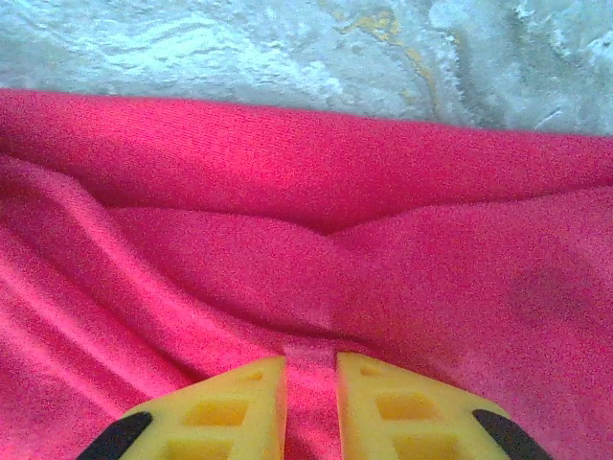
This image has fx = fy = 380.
estimated depth of the t-shirt @ 316,259 (cm): 9
depth excess of pixel 253,53 over pixel 578,107 (cm): 2
the t-shirt @ 316,259 / pixel 454,378 distance (cm): 4
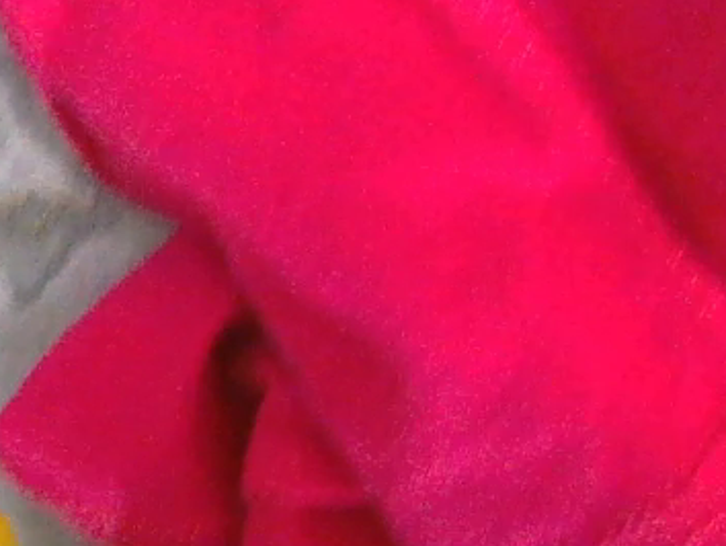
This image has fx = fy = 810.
estimated depth of pixel 517,481 (cm): 9
pixel 517,481 / pixel 269,284 distance (cm): 4
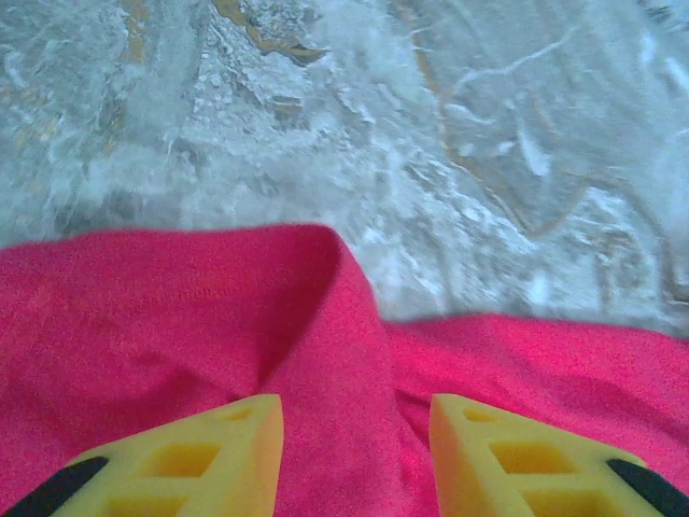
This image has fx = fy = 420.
estimated depth of the shirt @ 163,312 (cm): 13
the shirt @ 163,312 / pixel 646,368 distance (cm): 27
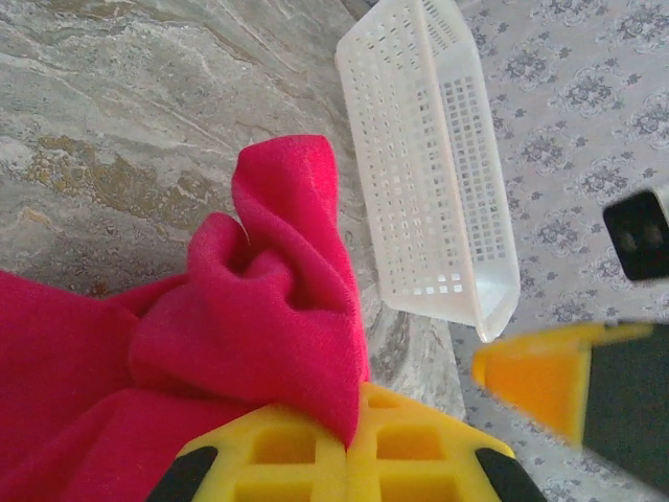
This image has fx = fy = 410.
estimated depth of pixel 396,370 (cm): 43
pixel 70,241 / pixel 345,221 distance (cm): 24
